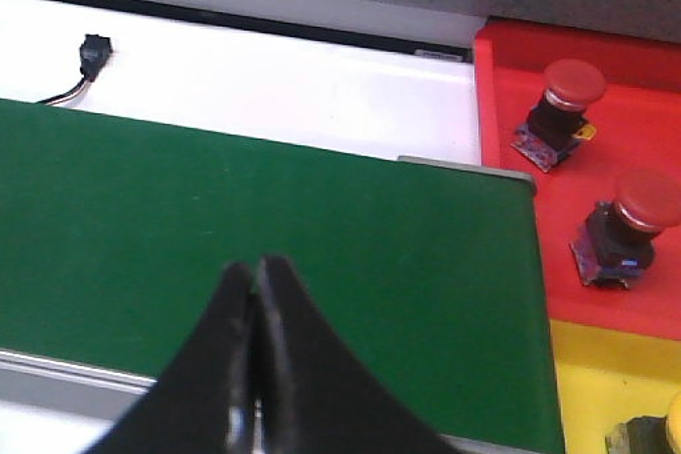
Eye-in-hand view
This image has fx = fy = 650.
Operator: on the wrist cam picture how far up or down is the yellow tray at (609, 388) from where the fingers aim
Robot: 19.1 cm down
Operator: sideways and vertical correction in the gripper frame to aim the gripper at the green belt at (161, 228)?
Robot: 5.1 cm left, 9.8 cm down
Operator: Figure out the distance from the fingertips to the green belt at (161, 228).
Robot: 23.5 cm
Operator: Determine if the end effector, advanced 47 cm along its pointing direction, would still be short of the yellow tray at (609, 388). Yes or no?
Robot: no
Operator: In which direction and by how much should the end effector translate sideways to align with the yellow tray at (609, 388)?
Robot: 19.5 cm right
